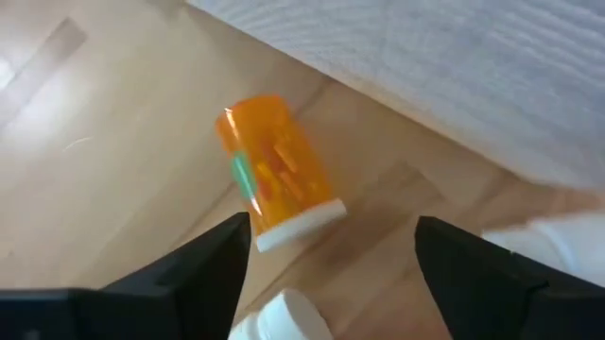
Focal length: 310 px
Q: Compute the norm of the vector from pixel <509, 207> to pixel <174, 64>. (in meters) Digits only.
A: 0.208
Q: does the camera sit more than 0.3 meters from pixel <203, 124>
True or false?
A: false
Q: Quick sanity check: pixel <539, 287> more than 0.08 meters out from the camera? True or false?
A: false
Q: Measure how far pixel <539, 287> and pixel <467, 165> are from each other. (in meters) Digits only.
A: 0.114
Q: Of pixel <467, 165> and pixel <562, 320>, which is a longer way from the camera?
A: pixel <467, 165>
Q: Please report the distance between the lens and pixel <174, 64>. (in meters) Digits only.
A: 0.189
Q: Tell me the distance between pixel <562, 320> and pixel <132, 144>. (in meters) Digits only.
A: 0.209
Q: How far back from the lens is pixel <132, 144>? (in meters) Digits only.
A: 0.189
